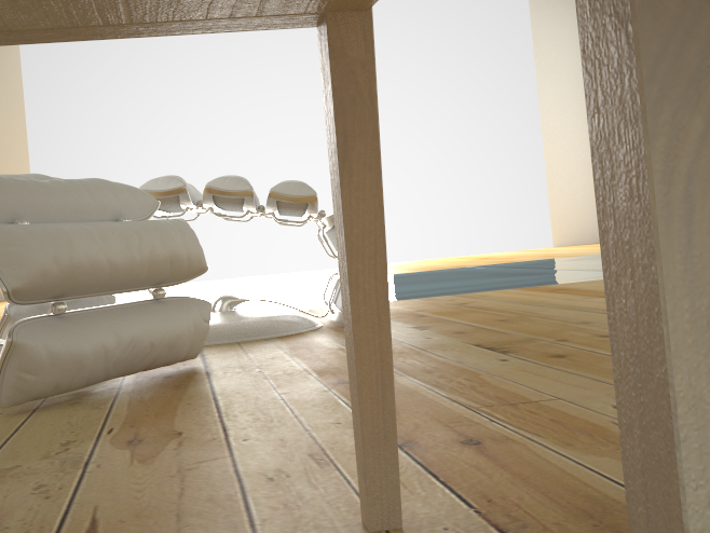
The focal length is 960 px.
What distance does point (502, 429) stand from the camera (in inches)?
42.1

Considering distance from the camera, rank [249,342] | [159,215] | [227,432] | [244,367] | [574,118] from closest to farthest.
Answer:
[227,432] → [244,367] → [249,342] → [159,215] → [574,118]

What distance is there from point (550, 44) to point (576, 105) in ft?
1.98

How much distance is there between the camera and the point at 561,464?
90cm

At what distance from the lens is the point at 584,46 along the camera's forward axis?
332 millimetres

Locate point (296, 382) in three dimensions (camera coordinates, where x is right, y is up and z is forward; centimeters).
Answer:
(-10, -19, 158)

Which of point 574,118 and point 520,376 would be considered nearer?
point 520,376

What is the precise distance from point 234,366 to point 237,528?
1104 mm

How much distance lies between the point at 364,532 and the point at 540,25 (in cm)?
856

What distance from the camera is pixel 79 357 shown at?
5.09 feet

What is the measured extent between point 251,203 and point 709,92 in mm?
2112

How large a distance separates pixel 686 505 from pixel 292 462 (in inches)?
28.6

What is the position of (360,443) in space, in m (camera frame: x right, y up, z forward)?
(0.00, -0.13, 0.73)

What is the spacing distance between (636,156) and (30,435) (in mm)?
1148

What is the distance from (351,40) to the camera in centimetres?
69

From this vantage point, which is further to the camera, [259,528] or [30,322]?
[30,322]

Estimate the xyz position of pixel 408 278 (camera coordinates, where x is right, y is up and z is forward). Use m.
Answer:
(0.28, -0.06, 5.04)

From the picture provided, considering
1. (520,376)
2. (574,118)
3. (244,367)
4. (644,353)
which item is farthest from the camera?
(574,118)

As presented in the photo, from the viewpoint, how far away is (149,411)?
1405 mm

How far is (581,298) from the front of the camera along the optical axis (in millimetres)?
2775

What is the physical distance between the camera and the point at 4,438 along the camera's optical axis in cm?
128

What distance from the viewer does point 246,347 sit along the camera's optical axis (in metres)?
2.21

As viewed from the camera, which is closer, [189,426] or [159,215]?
[189,426]
